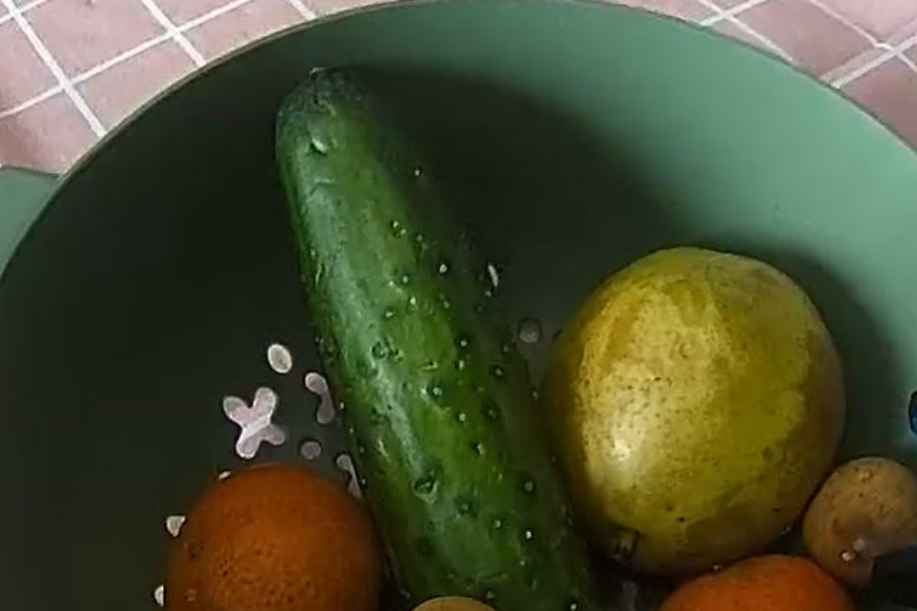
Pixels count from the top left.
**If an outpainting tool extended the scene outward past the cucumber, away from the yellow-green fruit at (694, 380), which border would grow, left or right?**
left

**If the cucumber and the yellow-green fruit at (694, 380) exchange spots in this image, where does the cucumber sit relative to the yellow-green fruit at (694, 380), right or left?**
right

